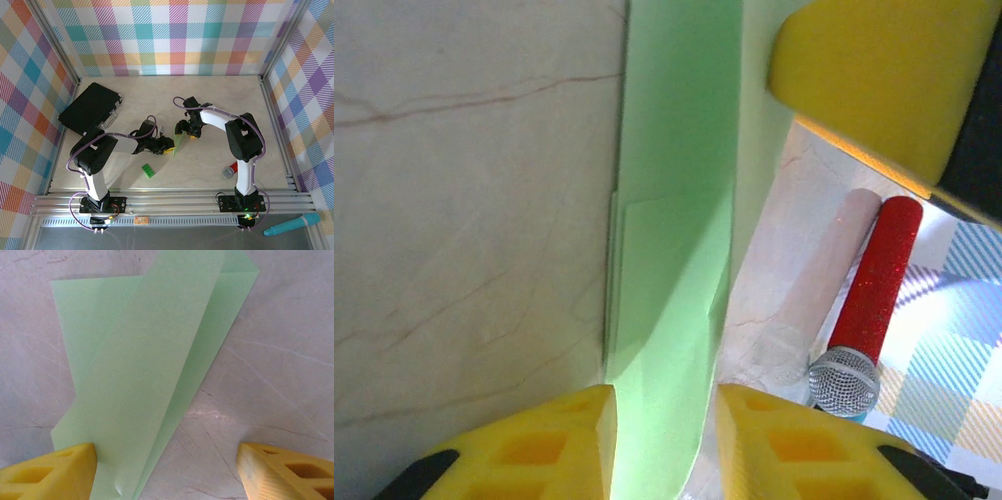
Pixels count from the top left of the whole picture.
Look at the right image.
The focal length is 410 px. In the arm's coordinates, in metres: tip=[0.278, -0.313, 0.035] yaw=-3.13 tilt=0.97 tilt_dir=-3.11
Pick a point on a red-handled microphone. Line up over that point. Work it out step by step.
Red-handled microphone: pixel (866, 302)
Going straight down, the gripper lands at: (641, 394)
Offset right in the image ≈ 0.288 m
Offset up in the image ≈ -0.118 m, ignoring height (the point only appears above the landing spot because of the viewpoint)
Image right, in the arm's axes = (cos(yaw), sin(yaw)) = (cos(-3.13), sin(-3.13)) = (-1.000, -0.012)
Image up, in the arm's axes = (-sin(yaw), cos(yaw)) = (0.012, -1.000)
Move = offset right * image right + offset up * image up = 0.288 * (-1.000, -0.012) + (-0.118) * (0.012, -1.000) = (-0.289, 0.115) m
New position = tip + move = (0.278, -0.313) + (-0.289, 0.115) = (-0.011, -0.198) m
Length of the move = sqrt((-0.289)^2 + 0.115^2) = 0.311 m
Lined up already (within 0.02 m)? 0.311 >= 0.02, so no
